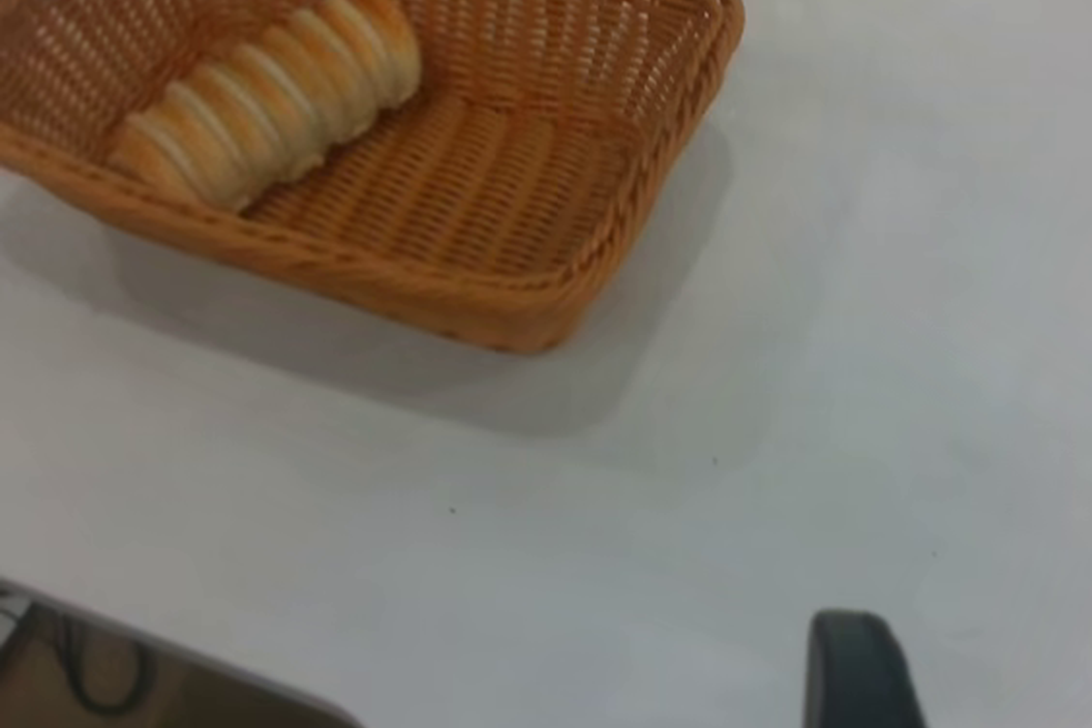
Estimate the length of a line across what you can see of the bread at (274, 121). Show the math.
Real size ~ 5.9 cm
Edges: (234, 47), (303, 173)
Size in pixels = sqrt((303 - 234)**2 + (173 - 47)**2) = 144 px
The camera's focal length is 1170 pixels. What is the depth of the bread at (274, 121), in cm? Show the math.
Distance from the camera = focal length * real size / size in pixels = 1170 * 5.9 / 144 = 47.9 cm
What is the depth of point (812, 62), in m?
0.594
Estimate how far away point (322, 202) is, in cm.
52.5
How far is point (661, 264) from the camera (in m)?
0.527
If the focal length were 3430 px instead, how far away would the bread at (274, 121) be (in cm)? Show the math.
Distance from the camera = focal length * real size / size in pixels = 3430 * 5.9 / 144 = 140.5 cm
